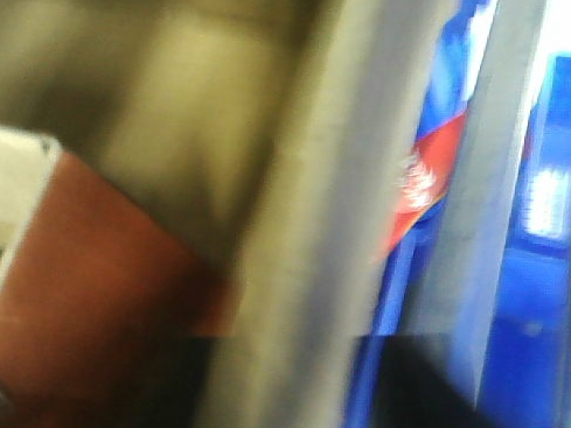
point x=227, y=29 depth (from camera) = 34 cm
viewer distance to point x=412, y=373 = 9 cm
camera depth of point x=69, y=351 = 14 cm
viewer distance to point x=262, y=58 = 33 cm
